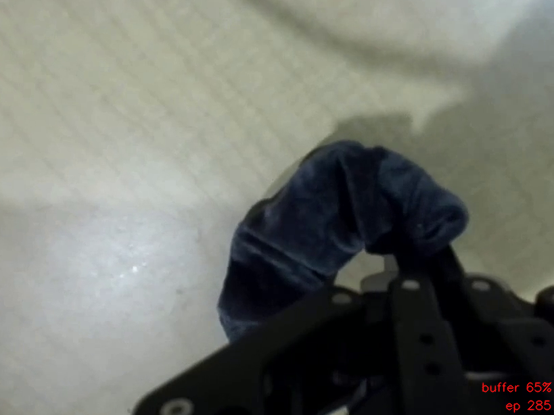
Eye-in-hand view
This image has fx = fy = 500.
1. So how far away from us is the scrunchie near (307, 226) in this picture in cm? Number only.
15.1
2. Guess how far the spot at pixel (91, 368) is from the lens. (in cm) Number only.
19.9
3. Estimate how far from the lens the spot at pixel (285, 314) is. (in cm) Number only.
11.3
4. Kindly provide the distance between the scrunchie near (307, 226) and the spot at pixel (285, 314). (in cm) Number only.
4.3
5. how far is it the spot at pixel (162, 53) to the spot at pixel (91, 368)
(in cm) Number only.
12.1
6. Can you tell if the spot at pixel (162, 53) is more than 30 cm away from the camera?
No
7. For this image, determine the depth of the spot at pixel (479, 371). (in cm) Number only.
10.7
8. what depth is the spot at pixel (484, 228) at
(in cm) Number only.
17.5
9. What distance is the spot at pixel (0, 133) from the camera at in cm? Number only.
17.6
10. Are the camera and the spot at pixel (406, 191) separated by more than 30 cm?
No
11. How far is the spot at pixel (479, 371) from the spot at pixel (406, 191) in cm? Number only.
5.8
